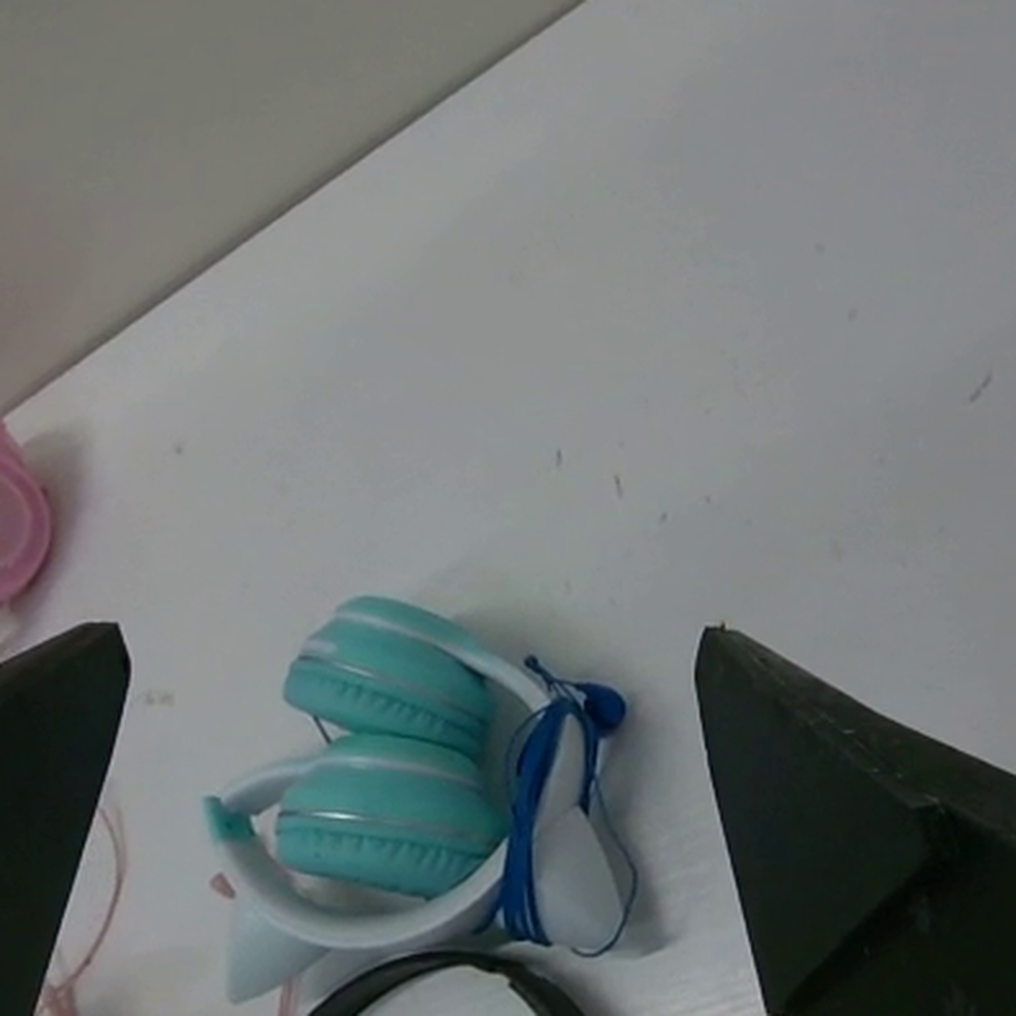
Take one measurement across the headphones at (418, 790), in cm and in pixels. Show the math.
Physical size ~ 12.8 cm
Opposite edges: (393, 601), (439, 943)
Apparent size = sqrt((439 - 393)**2 + (943 - 601)**2) = 345 px
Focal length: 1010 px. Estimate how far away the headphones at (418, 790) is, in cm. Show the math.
Distance from the camera = focal length * physical size / apparent size = 1010 * 12.8 / 345 = 37.5 cm
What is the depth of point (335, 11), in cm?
58.2
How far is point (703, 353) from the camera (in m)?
0.46
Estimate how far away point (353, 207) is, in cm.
64.6
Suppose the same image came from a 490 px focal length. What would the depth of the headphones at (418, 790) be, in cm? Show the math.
Distance from the camera = focal length * physical size / apparent size = 490 * 12.8 / 345 = 18.2 cm
